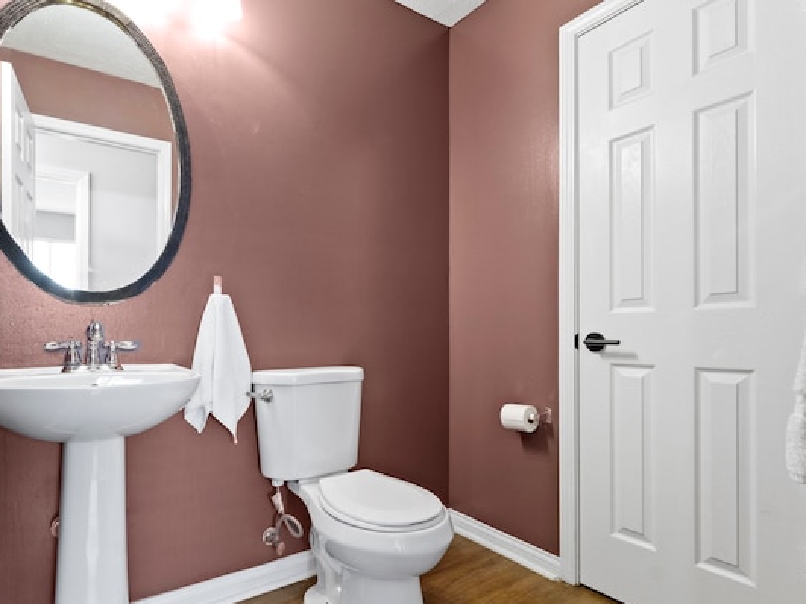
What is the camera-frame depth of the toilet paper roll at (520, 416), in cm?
193.0
